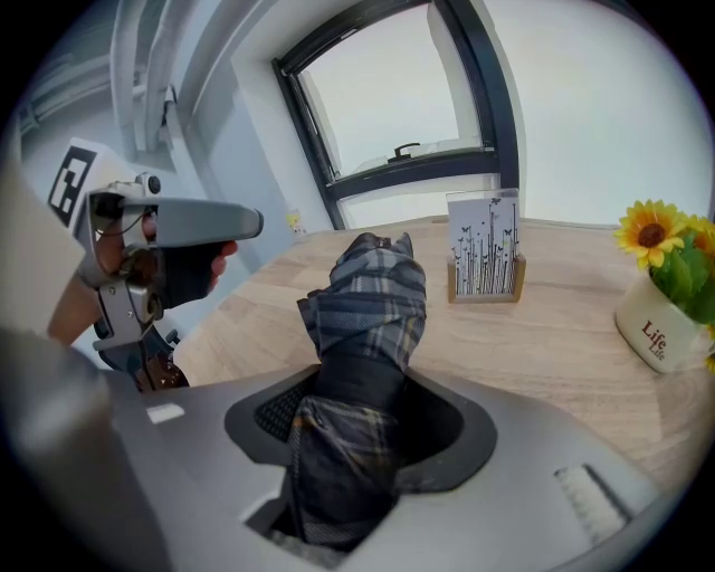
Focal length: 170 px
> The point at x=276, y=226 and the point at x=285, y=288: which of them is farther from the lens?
point at x=276, y=226
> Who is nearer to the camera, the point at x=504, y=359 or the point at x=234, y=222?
point at x=234, y=222
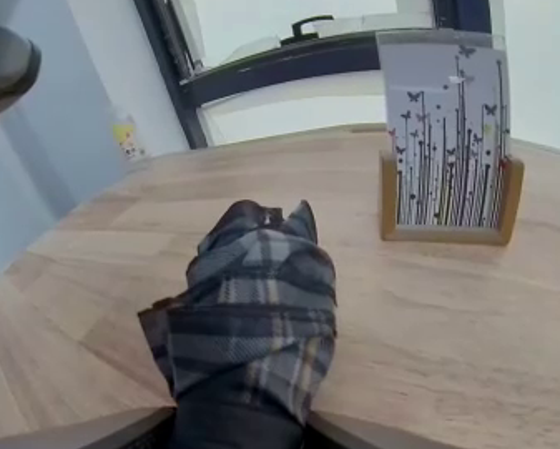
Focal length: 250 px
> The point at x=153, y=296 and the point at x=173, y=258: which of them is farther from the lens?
point at x=173, y=258
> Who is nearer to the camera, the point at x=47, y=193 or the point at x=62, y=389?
point at x=62, y=389
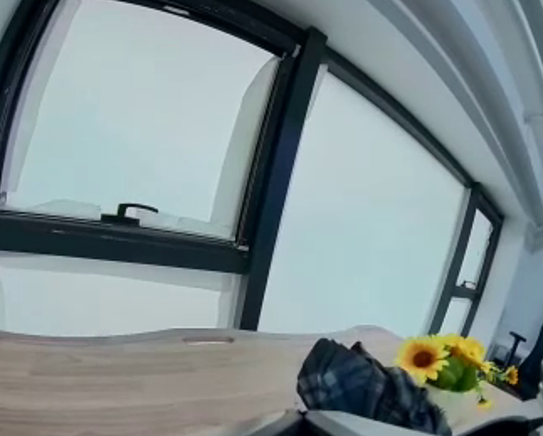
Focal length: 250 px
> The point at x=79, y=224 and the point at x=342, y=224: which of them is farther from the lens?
point at x=342, y=224
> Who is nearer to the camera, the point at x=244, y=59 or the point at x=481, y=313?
point at x=244, y=59
